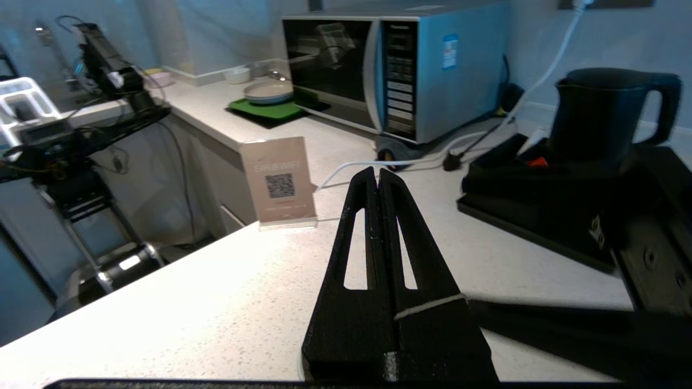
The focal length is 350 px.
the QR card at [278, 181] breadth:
0.101 metres
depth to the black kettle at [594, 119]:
0.563 metres
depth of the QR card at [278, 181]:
0.575 metres
